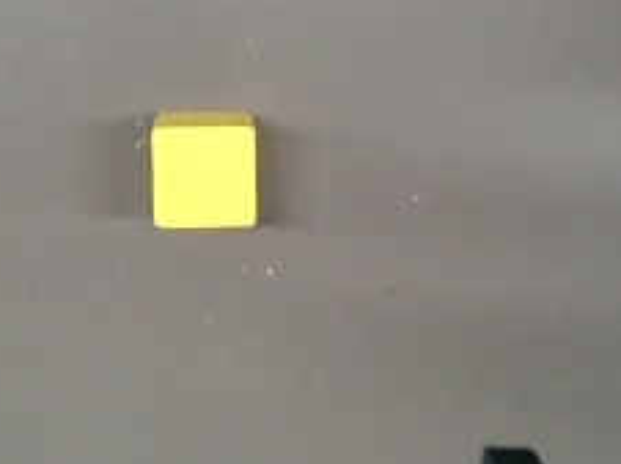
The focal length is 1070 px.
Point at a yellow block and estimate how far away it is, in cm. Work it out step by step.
Position in the image: (201, 152)
Opposite edges: (204, 113), (204, 226)
Apparent size = 226 − 113 = 113 px
Real size ≈ 5.5 cm
Distance = focal length × real size ÷ apparent size = 1070 × 5.5 ÷ 113 = 52.1 cm
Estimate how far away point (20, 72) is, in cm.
55.4
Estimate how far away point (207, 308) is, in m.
0.573
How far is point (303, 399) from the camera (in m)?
0.581
